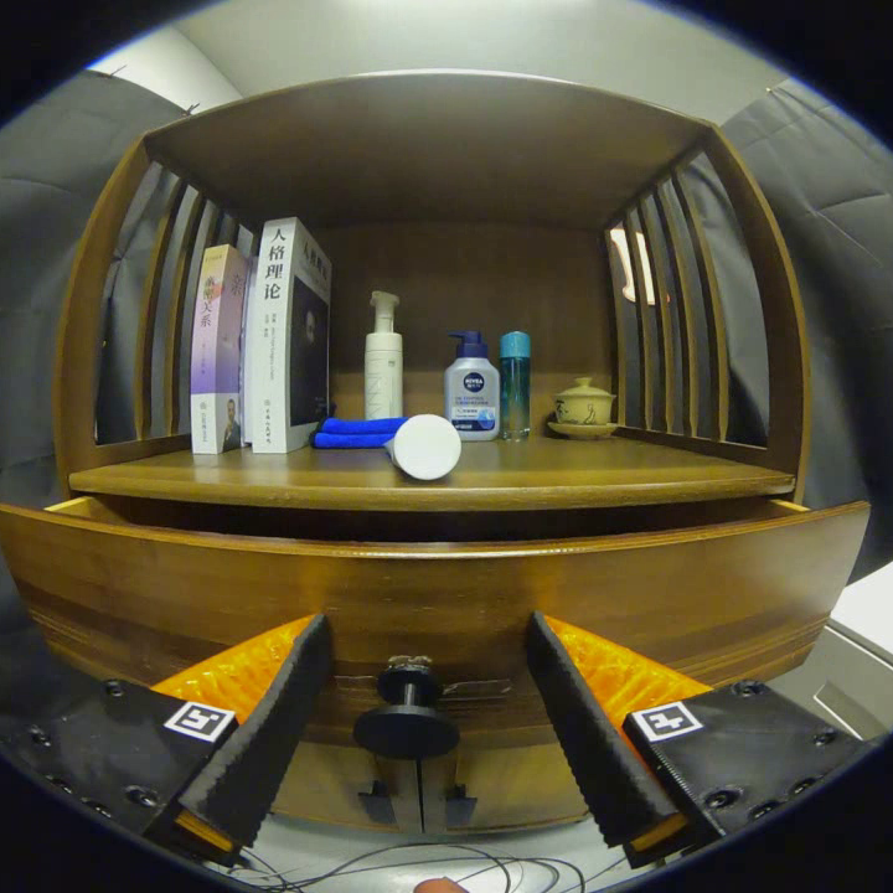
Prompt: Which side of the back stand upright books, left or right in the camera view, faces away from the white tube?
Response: left

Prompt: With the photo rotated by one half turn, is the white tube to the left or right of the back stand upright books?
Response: left

